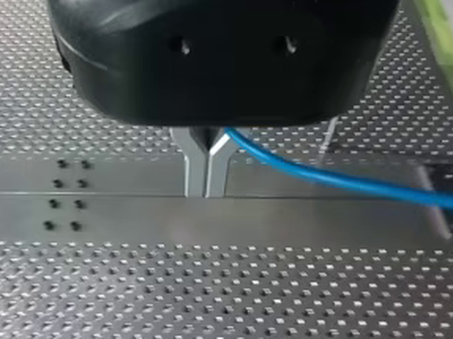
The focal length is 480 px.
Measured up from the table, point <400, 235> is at 0 millimeters.
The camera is 473 millimeters above the table.
